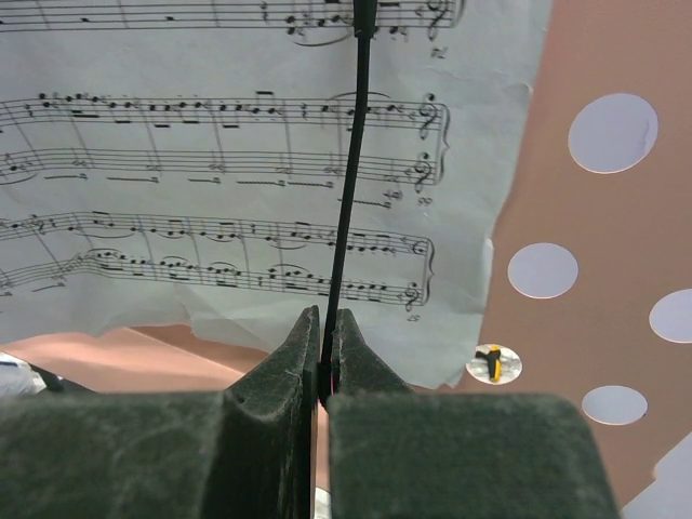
Please estimate how far the spot at pixel 571,115 lies from the spot at pixel 398,298.
A: 4 cm B: 8 cm
Answer: B
depth from camera for the spot at pixel 571,115
A: 7 cm B: 11 cm
Answer: B
What's the z-distance of the spot at pixel 541,386 from the camera?
A: 11 cm B: 5 cm C: 8 cm D: 16 cm
Answer: D
Which has the larger distance to the camera, the spot at pixel 207,361 or the spot at pixel 570,34?
A: the spot at pixel 570,34 B: the spot at pixel 207,361
Answer: B
